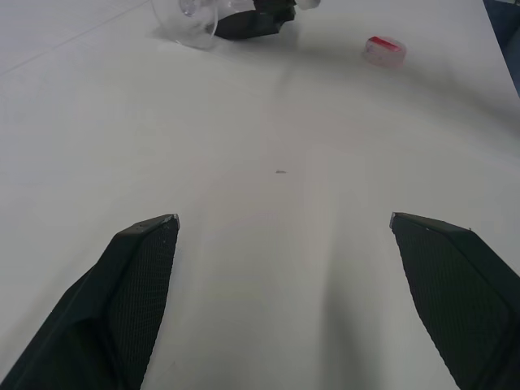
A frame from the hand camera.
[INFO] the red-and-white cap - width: 0.04 m
